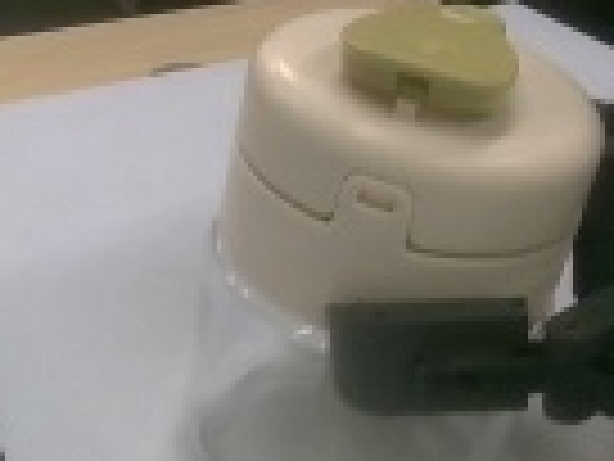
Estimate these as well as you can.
depth to the jar at x=399, y=174	19cm
lens-to-point x=548, y=51 distance	58cm
depth of point x=255, y=228	21cm
depth reading for point x=227, y=79	47cm
point x=525, y=345 vs point x=6, y=196 closest	point x=525, y=345
distance camera to point x=79, y=431	26cm
